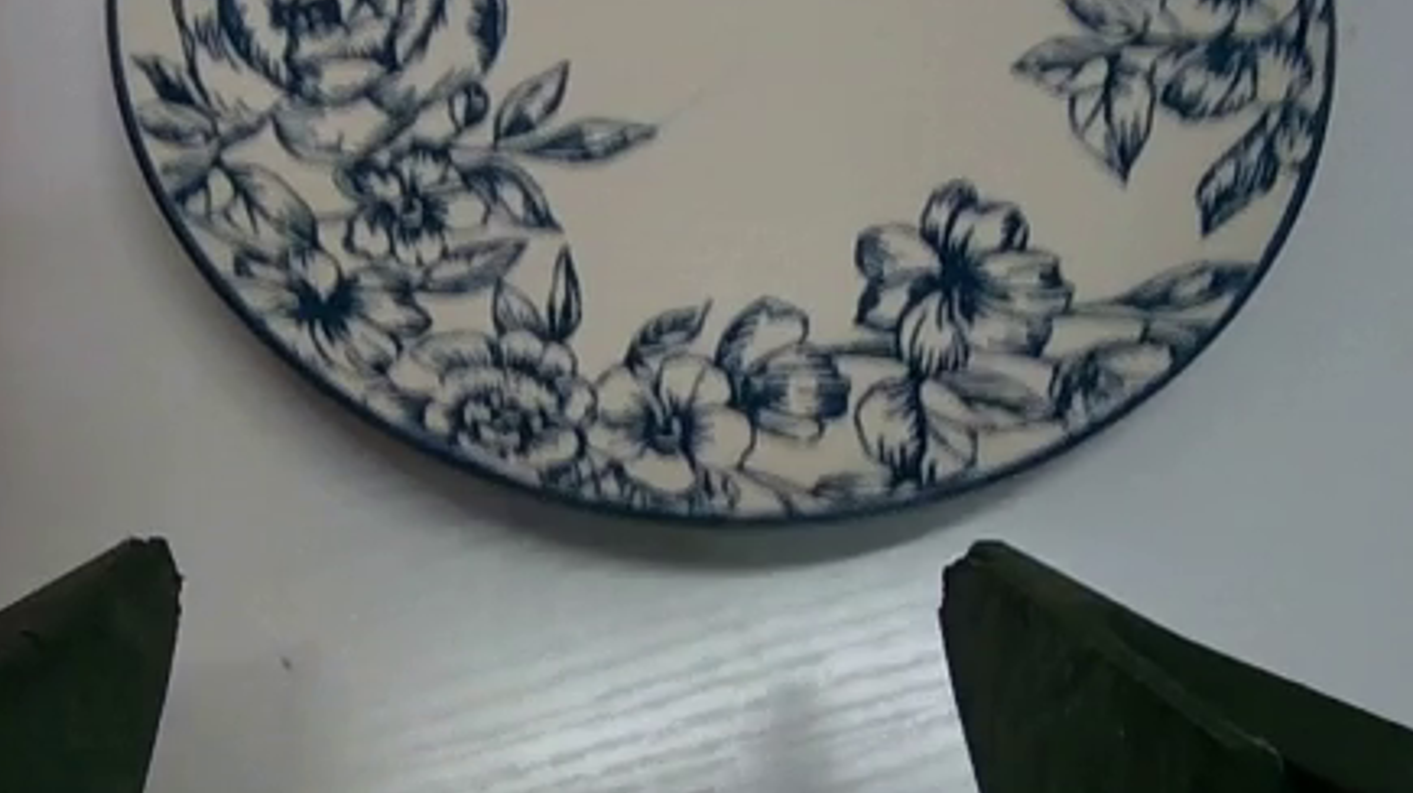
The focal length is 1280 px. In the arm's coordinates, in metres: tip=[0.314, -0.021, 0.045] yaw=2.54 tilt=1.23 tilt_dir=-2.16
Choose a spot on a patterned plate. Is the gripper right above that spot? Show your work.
Patterned plate: pixel (722, 53)
Where the gripper would land: (574, 657)
Error right in the picture ~ 0.029 m
Error up in the picture ~ 0.112 m
Picture right, in the arm's axes = (cos(yaw), sin(yaw)) = (cos(2.54), sin(2.54)) = (-0.824, 0.566)
Picture up, in the arm's axes = (-sin(yaw), cos(yaw)) = (-0.566, -0.824)
Move = error right * picture right + error up * picture up = 0.029 * (-0.824, 0.566) + 0.112 * (-0.566, -0.824) = (-0.087, -0.076) m
New position = tip + move = (0.314, -0.021) + (-0.087, -0.076) = (0.227, -0.097) m
Distance to move = sqrt((-0.087)**2 + (-0.076)**2) = 0.116 m
Lined up (within 0.02 m)? 0.116 >= 0.02, so no
